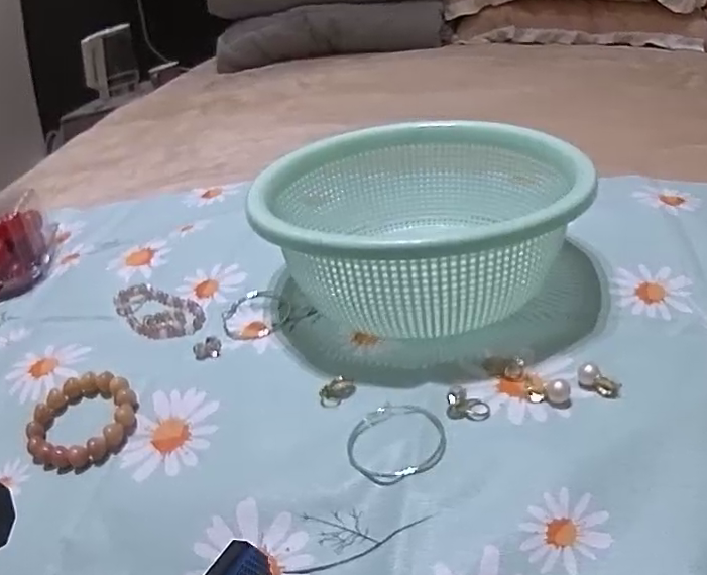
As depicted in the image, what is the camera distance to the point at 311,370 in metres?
0.338

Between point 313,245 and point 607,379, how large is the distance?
161mm

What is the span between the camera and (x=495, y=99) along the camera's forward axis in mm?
845

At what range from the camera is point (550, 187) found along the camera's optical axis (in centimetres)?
39.8

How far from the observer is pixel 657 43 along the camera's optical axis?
1328 millimetres

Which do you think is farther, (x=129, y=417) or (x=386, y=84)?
(x=386, y=84)

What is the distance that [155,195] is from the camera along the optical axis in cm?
66.4

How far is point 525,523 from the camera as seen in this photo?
22.8 cm

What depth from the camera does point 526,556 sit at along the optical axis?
8.52 inches

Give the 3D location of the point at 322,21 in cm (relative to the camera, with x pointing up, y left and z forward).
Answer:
(67.4, 11.1, 149.0)

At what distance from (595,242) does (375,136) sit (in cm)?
17.8

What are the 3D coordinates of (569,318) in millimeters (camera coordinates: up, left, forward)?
(-17, -125, 347)

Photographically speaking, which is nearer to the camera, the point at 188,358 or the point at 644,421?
the point at 644,421

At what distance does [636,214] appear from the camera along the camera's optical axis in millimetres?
449

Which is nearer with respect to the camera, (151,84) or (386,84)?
(386,84)

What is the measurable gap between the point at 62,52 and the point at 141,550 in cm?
240.9

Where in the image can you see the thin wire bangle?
[397, 445]

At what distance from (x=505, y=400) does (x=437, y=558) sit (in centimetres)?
9.3
